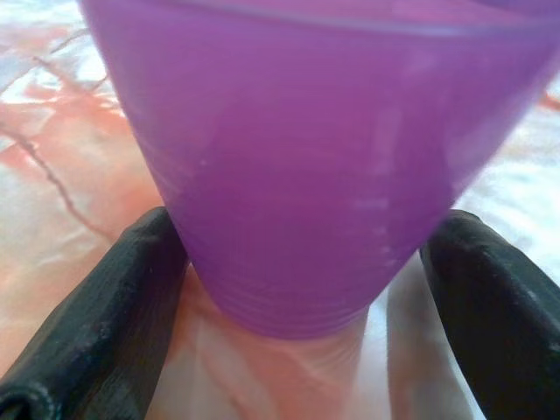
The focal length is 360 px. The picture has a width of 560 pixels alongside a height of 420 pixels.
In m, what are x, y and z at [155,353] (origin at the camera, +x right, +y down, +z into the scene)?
(-0.025, 0.029, 0.070)

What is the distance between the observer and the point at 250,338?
0.298 feet

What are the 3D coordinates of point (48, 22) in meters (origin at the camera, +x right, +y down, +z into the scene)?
(-0.164, -0.131, 0.253)

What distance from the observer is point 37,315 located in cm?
9.3

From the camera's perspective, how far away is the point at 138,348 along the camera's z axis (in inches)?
2.48

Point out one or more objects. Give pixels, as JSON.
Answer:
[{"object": "cup", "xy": [316, 176]}]

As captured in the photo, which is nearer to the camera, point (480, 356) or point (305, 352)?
point (480, 356)

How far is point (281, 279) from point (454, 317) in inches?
1.58

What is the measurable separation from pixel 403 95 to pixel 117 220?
0.316ft

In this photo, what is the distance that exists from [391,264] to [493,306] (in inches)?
1.24

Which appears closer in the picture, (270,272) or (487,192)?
(270,272)

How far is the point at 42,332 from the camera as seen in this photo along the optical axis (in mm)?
57

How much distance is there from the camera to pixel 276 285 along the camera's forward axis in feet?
0.23

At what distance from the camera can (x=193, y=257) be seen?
0.09 m

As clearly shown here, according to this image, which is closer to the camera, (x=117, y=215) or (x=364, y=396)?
(x=364, y=396)

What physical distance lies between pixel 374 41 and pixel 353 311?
0.08m

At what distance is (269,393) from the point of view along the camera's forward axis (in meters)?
0.08

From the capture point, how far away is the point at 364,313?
9.6 centimetres
